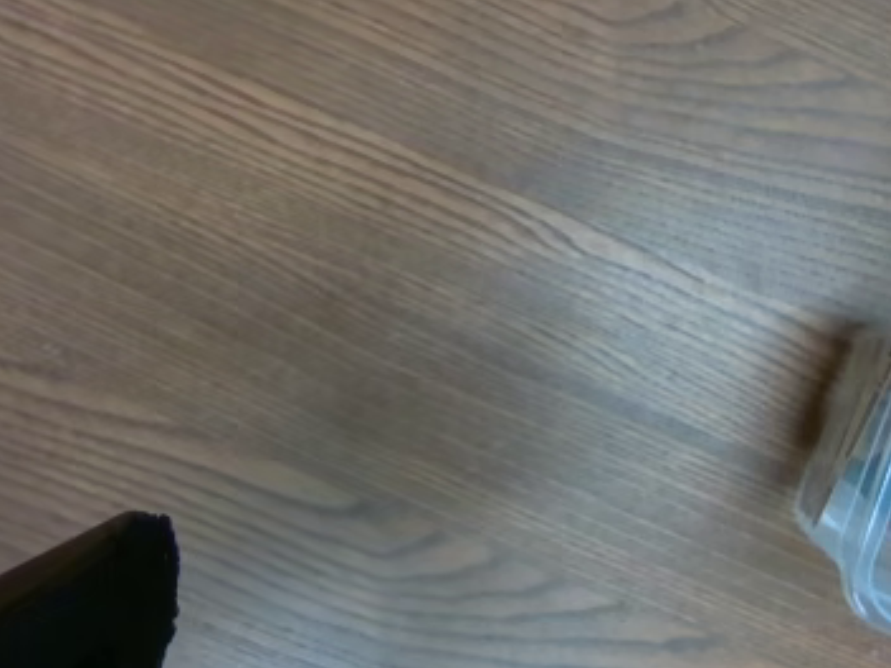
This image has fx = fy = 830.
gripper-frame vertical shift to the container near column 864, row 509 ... down by 14.5 cm
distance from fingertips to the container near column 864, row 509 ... 24.9 cm
